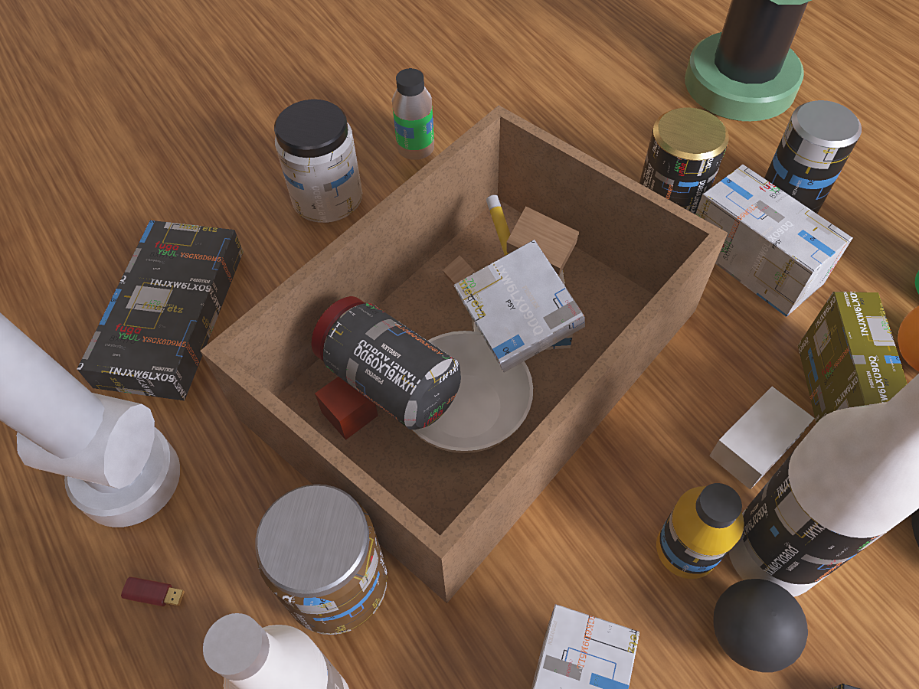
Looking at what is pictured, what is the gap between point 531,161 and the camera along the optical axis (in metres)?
0.779

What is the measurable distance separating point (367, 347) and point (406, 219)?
0.518ft

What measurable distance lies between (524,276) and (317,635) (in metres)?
0.343

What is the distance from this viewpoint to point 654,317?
0.635 m

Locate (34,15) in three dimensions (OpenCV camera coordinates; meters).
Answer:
(-0.585, -0.453, 1.064)

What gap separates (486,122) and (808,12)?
57.0 centimetres

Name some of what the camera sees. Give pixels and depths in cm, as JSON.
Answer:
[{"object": "ball", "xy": [760, 625], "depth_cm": 55.5}, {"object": "can", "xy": [685, 155], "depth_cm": 74.8}]

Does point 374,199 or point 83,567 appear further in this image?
point 374,199

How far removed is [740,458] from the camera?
66.0cm

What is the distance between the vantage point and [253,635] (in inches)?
15.63

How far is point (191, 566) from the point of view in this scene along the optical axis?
25.58 inches

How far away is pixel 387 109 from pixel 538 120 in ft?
0.612

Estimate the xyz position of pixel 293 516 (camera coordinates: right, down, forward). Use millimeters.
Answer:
(-118, 122, 550)

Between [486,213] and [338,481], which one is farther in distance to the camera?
[486,213]

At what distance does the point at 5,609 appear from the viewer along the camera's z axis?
633 millimetres

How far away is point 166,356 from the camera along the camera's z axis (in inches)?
28.26

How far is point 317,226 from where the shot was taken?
0.849 m

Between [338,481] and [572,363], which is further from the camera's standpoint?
[572,363]
